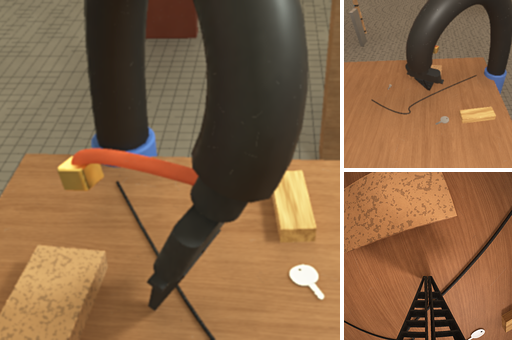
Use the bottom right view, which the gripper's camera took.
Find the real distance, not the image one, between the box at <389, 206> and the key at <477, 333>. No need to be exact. 249 millimetres
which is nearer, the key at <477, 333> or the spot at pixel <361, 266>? The spot at pixel <361, 266>
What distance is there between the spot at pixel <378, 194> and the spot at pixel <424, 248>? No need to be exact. 81 millimetres
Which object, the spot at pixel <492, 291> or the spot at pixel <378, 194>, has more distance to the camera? The spot at pixel <492, 291>
